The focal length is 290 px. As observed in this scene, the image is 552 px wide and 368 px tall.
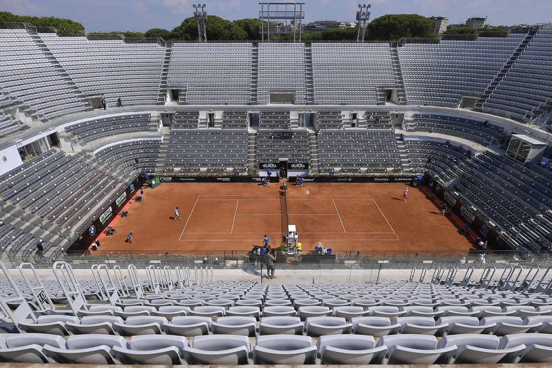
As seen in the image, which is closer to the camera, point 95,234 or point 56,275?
point 56,275

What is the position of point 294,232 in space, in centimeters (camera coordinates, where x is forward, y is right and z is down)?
(2381, 148, 397)

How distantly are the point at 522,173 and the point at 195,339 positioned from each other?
3418cm

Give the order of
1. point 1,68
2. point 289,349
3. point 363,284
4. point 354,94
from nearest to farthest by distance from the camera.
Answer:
point 289,349 < point 363,284 < point 1,68 < point 354,94

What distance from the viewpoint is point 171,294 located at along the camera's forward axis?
33.0ft

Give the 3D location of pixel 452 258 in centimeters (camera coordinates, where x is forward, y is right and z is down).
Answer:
(1907, 1144, 482)

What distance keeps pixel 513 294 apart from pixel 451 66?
1721 inches

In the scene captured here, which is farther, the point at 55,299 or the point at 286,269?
the point at 286,269

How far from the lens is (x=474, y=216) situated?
26.5 metres

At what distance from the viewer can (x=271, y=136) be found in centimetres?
3918

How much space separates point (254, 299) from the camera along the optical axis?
877 centimetres

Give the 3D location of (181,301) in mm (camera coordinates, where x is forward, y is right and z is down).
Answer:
(8328, -2699, 3338)

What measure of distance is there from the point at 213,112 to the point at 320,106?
50.8ft

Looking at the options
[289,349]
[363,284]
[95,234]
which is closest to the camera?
[289,349]

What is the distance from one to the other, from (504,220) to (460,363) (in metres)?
26.3

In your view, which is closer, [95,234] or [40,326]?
[40,326]

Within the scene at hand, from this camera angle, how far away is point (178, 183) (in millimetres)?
34991

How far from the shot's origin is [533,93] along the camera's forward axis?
35.1m

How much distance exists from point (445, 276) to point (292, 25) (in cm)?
5331

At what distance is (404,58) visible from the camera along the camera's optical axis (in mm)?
47157

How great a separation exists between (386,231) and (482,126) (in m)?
21.6

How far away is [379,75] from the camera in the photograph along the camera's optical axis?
45.8 metres

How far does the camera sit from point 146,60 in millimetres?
45684
